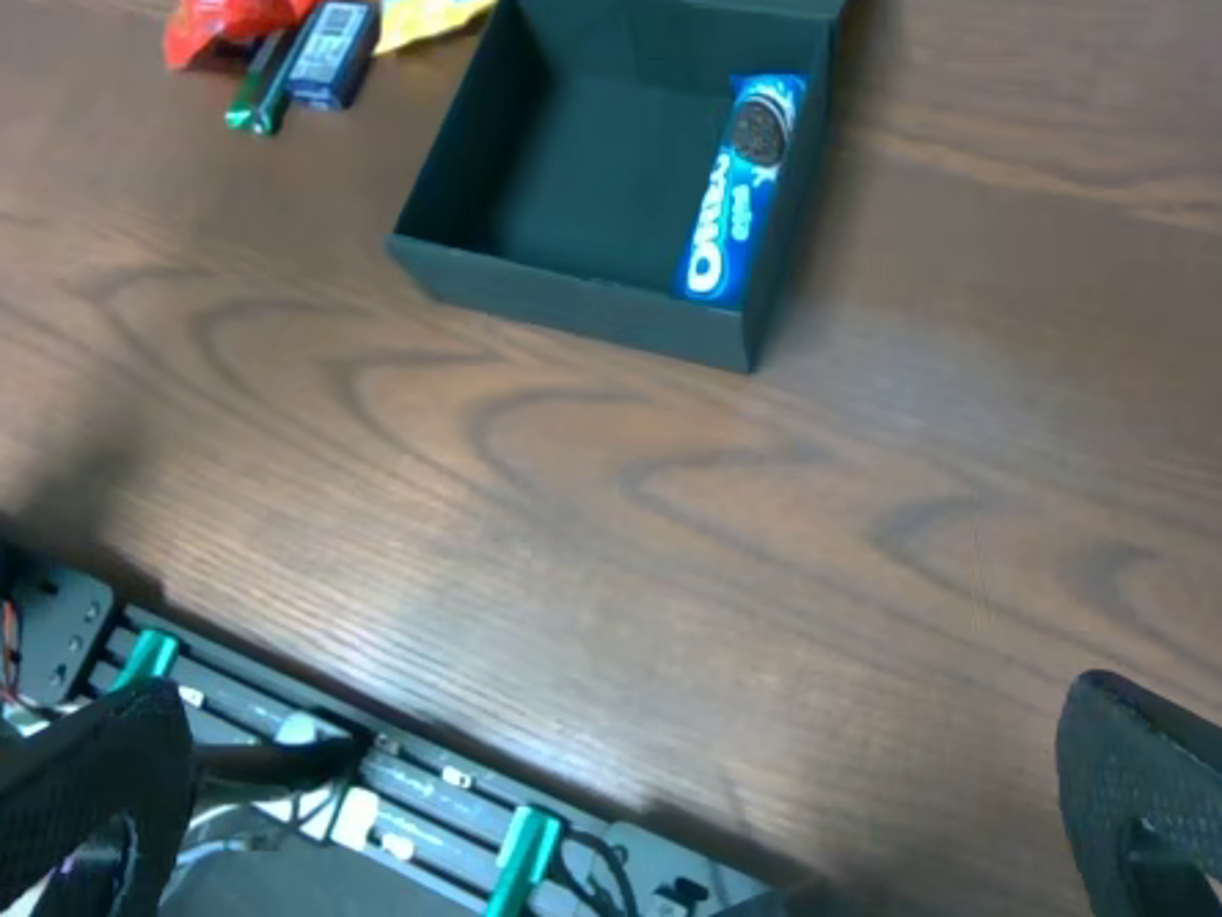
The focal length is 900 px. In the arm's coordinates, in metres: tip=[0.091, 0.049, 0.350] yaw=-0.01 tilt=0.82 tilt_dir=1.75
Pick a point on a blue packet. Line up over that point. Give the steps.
Blue packet: pixel (733, 224)
Spot straight below the gripper: (767, 759)
Offset right in the image ≈ -0.001 m
Offset up in the image ≈ 0.268 m
Image right, in the arm's axes = (cos(yaw), sin(yaw)) = (cos(-0.01), sin(-0.01)) = (1.000, -0.010)
Image up, in the arm's axes = (-sin(yaw), cos(yaw)) = (0.010, 1.000)
Move = offset right × image right + offset up × image up = -0.001 × (1.000, -0.010) + 0.268 × (0.010, 1.000) = (0.002, 0.268) m
Target = tip + move = (0.091, 0.049) + (0.002, 0.268) = (0.093, 0.317) m
Length of the move = √(0.002² + 0.268²) = 0.268 m
Already lined up (within 0.02 m)? 0.268 ≥ 0.02, so no
